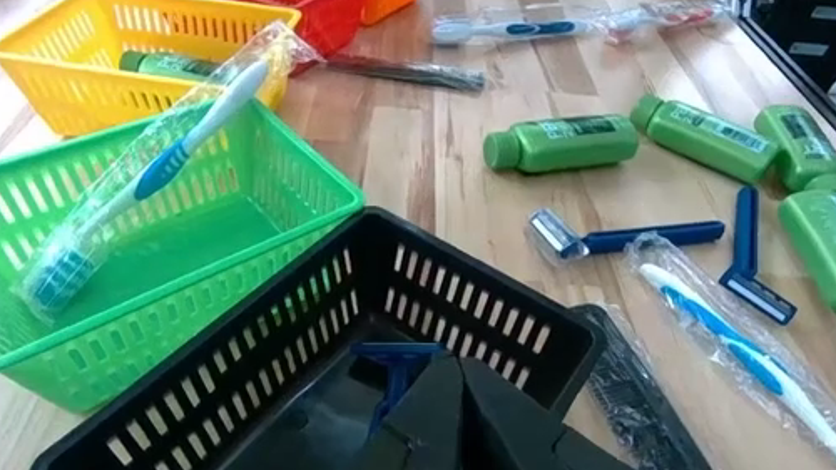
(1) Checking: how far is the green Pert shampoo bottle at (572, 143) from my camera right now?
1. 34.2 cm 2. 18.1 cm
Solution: 1.
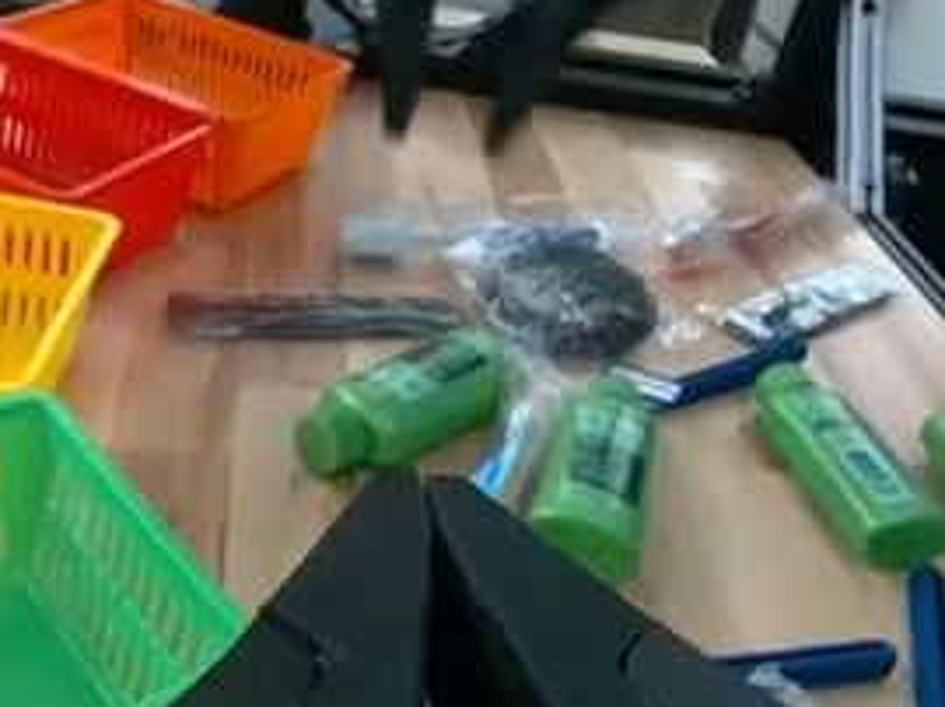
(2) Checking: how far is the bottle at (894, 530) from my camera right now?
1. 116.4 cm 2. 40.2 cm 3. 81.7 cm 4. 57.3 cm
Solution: 2.
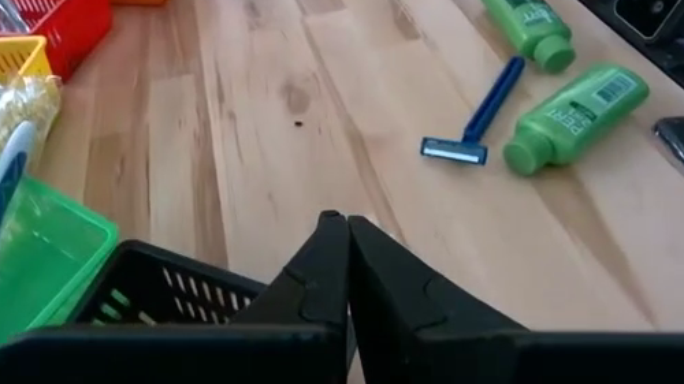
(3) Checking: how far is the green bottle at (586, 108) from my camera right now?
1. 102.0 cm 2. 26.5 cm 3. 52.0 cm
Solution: 2.
